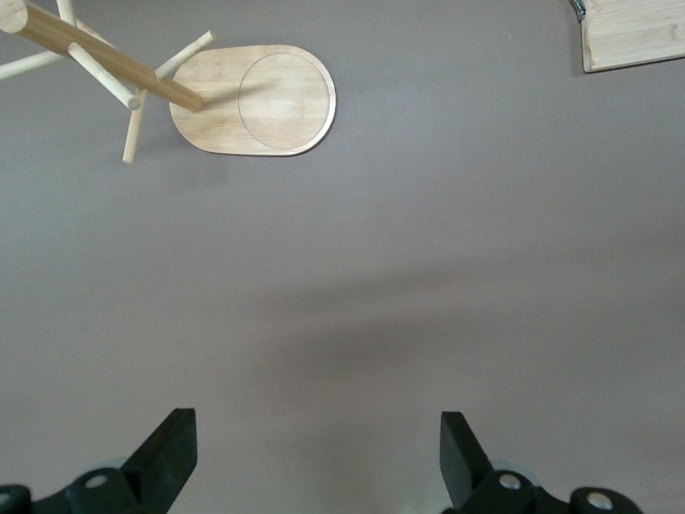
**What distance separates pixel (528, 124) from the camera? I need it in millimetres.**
I'd say 528 millimetres.

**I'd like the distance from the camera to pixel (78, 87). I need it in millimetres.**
Looks like 551 millimetres.

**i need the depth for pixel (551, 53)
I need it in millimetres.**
Maybe 511 millimetres.

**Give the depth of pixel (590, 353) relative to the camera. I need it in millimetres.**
About 580 millimetres from the camera.

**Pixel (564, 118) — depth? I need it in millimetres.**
About 524 millimetres from the camera.

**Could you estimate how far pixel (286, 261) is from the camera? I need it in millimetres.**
580 millimetres, roughly.

